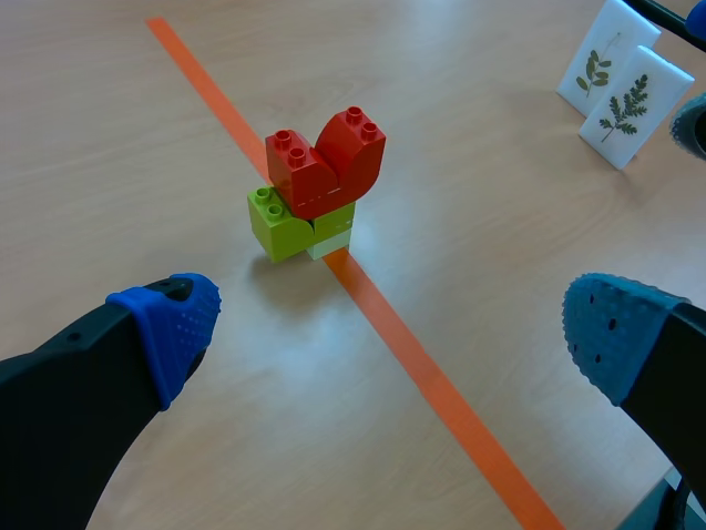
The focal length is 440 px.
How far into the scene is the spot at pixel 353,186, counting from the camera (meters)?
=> 0.249 metres
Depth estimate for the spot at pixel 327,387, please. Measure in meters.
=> 0.260 metres
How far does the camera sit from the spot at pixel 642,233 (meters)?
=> 0.349 metres
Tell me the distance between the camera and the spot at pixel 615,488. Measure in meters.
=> 0.246 metres
